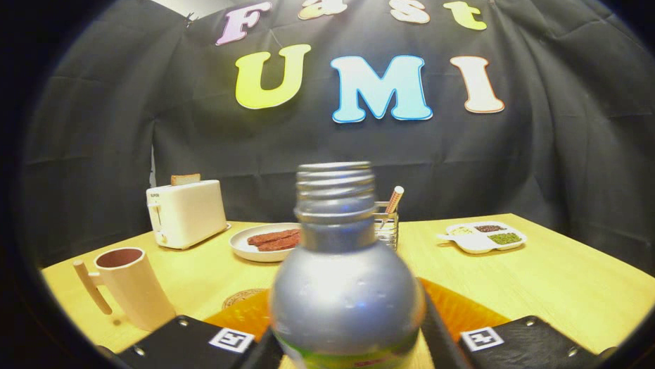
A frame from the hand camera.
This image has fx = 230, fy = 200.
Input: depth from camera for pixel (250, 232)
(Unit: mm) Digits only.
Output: 495
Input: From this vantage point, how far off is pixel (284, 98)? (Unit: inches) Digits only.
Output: 30.5
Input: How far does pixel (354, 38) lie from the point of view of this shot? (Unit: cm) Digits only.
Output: 73.1
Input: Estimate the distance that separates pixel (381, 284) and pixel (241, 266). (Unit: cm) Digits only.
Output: 34.2
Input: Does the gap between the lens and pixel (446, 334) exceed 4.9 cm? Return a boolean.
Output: true
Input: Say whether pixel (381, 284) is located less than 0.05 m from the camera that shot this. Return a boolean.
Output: false
